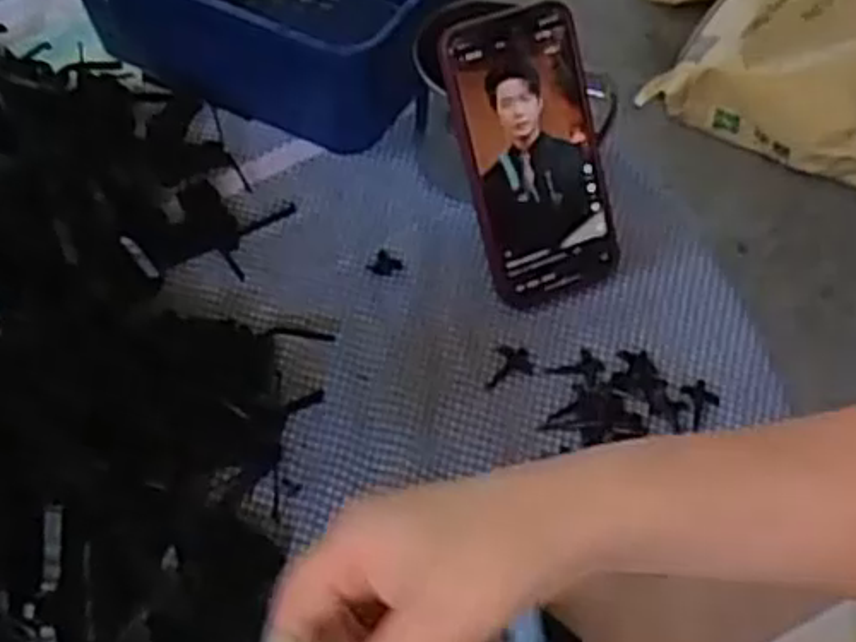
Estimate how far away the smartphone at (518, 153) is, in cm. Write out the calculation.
Edges: (499, 13), (567, 292)
Physical size across the line of sight: about 15.9 cm
Size in the image = sqrt((567 - 499)^2 + (292 - 13)^2) = 287 px
Focal length: about 1100 px
Depth = focal length * physical size / size in the image = 1100 * 15.9 / 287 = 60.9 cm
